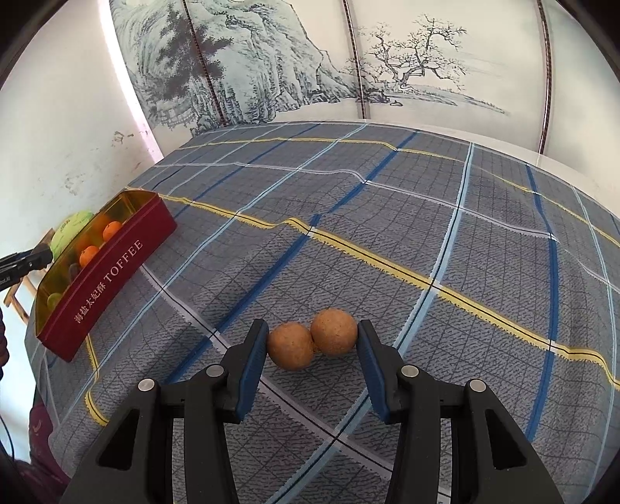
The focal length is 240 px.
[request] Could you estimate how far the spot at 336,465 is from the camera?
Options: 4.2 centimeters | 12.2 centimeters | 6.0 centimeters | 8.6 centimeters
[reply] 8.6 centimeters
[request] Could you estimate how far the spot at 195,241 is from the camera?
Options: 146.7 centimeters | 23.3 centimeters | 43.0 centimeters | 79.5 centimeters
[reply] 23.3 centimeters
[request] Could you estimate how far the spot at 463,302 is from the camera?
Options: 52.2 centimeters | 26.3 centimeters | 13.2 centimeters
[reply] 13.2 centimeters
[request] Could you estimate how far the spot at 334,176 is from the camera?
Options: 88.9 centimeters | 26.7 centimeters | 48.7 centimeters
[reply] 26.7 centimeters
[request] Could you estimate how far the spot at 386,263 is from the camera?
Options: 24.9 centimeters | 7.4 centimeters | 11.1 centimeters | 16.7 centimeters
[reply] 16.7 centimeters
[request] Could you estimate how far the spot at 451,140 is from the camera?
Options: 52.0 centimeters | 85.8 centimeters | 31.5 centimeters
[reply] 31.5 centimeters
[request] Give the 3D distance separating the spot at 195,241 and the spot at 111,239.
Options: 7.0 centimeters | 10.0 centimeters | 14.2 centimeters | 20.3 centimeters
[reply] 10.0 centimeters
